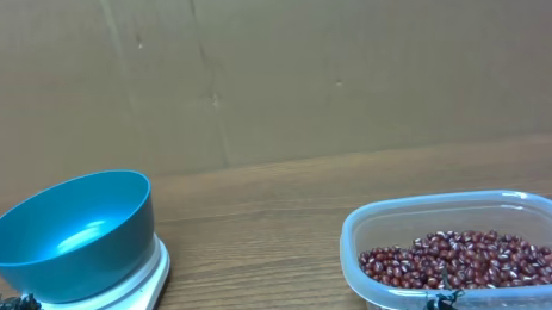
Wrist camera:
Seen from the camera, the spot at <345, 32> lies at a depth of 560 millimeters.
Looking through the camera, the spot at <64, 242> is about 411 millimeters away.
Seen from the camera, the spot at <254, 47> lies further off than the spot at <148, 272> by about 216 millimeters.
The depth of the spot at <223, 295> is 366 millimeters.
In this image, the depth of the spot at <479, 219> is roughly 330 millimeters.
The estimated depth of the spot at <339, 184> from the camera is 535 millimeters.
